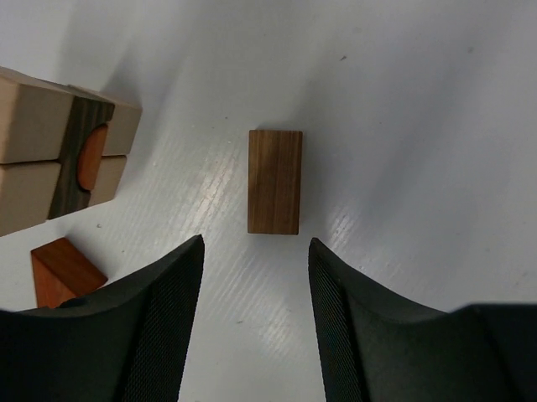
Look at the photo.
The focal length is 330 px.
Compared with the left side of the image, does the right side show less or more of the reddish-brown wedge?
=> less
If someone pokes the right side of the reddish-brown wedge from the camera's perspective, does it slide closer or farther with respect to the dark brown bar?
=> farther
